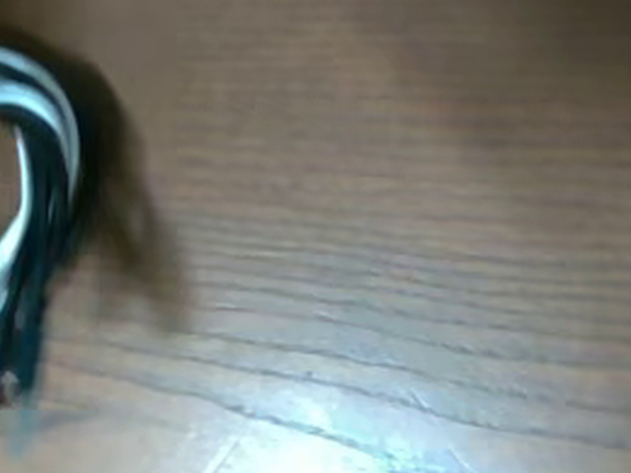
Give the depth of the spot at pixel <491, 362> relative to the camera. about 21.9 cm
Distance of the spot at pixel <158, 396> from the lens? about 24.6 cm
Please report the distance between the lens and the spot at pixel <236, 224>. about 23.7 cm
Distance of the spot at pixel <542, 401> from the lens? about 21.6 cm
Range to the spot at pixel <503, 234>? about 21.6 cm
